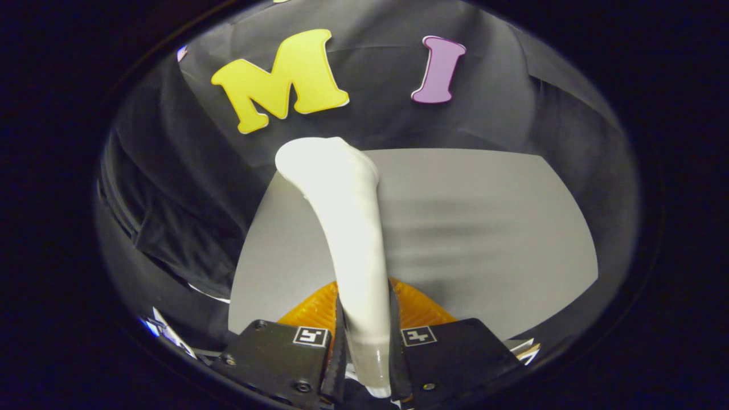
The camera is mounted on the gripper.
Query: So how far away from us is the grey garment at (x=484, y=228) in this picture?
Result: 7.2 in.
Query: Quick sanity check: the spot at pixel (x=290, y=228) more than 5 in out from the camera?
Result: Yes.
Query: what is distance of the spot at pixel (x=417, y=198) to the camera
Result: 8.6 in.
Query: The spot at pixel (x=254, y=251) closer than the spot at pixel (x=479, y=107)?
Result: Yes.
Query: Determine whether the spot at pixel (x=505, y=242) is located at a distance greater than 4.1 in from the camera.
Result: Yes.
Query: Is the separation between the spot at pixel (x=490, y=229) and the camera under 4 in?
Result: No.
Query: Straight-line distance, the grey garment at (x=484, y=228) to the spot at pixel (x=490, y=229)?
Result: 0.3 in.
